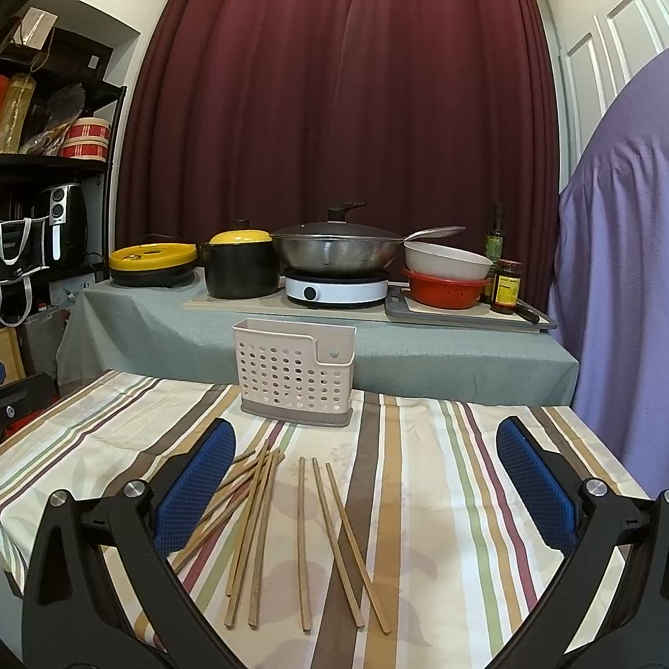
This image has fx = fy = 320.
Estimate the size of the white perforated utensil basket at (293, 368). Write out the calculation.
Real size ≈ 16.1 cm
Edges: (288, 421), (295, 322)
Size in pixels = √((295 − 288)² + (421 − 322)²) = 99 px
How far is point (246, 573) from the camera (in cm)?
21.5
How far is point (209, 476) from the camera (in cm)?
8.8
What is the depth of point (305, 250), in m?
0.65
